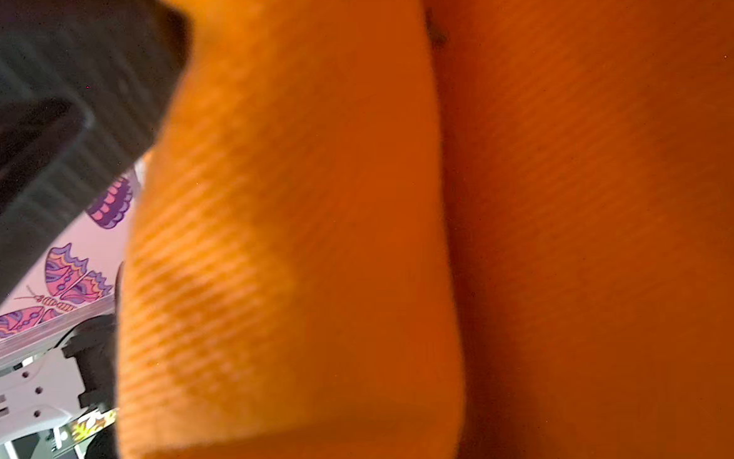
Could you estimate how far point x=632, y=110 is from the camera?
1: 0.05 m 2: 0.10 m
1
does point x=590, y=83 exceed 0.12 m in distance from the camera
1: Yes 2: No
2
Check which of point x=702, y=237 and point x=55, y=282 is farther from the camera.
1: point x=55, y=282 2: point x=702, y=237
1
0.09 m: is point x=661, y=217 farther than that from the camera?
1: Yes 2: No
2
Guess how far point x=643, y=15 is from the lens.
1: 0.09 m 2: 0.05 m
2
Point x=646, y=12 and point x=55, y=282: distance?
1: 0.85 m 2: 0.50 m 3: 1.46 m 4: 2.51 m
1
I need to know: is point x=646, y=12 over 0.09 m from the camera?
1: Yes 2: No
2
